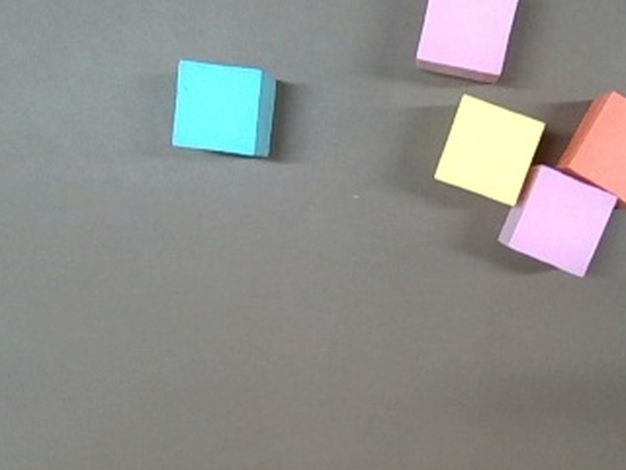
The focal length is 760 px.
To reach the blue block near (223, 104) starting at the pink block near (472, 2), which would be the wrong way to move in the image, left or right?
right
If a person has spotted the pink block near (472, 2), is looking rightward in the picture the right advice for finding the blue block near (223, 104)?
no
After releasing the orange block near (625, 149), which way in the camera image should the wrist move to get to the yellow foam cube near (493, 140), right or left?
left
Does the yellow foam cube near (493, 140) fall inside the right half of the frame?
yes
